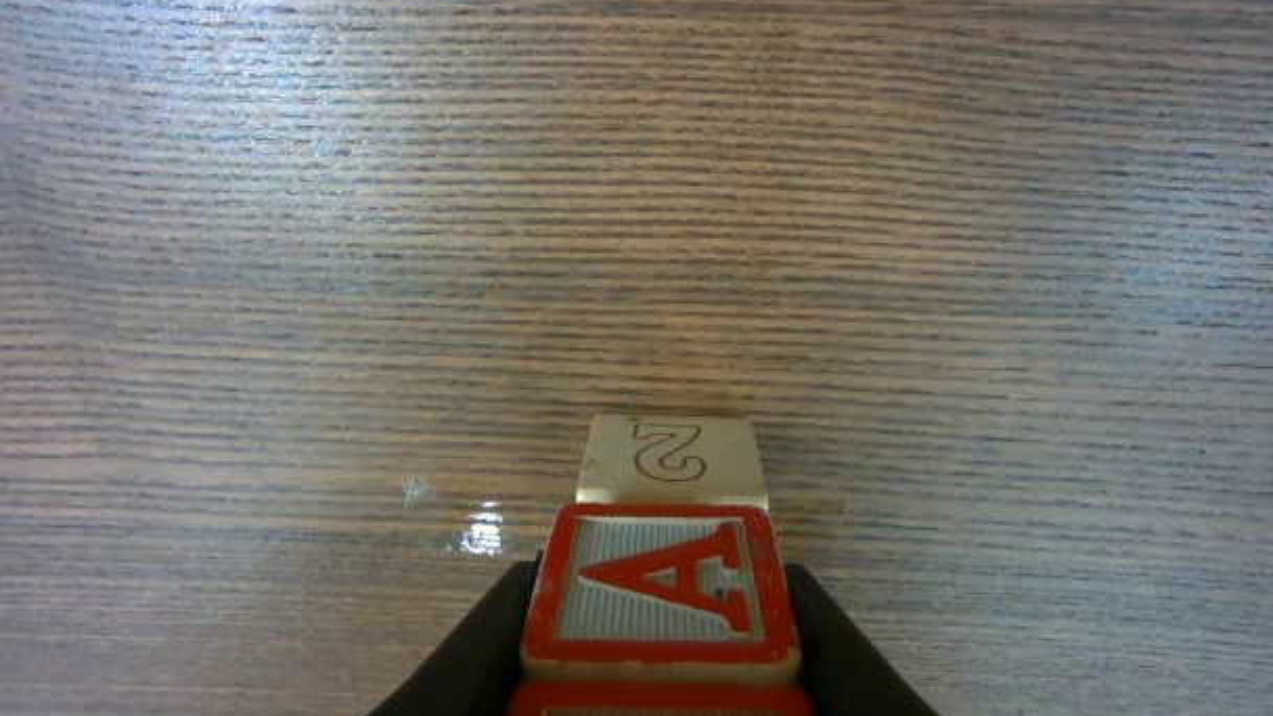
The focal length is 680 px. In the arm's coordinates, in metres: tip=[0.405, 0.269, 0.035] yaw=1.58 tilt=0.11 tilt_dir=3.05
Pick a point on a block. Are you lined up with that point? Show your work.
Block: pixel (662, 457)
Spot straight below the gripper: (661, 454)
Offset right in the image ≈ 0.000 m
Offset up in the image ≈ 0.011 m
Image right, in the arm's axes = (cos(yaw), sin(yaw)) = (cos(1.58), sin(1.58)) = (-0.009, 1.000)
Image up, in the arm's axes = (-sin(yaw), cos(yaw)) = (-1.000, -0.009)
Move = offset right × image right + offset up × image up = 0.000 × (-0.009, 1.000) + 0.011 × (-1.000, -0.009) = (-0.011, 0.000) m
Target = tip + move = (0.405, 0.269) + (-0.011, 0.000) = (0.394, 0.269) m
Length of the move = √((-0.011)² + 0.000²) = 0.011 m
Lined up (within 0.02 m)? 0.011 < 0.02, so yes
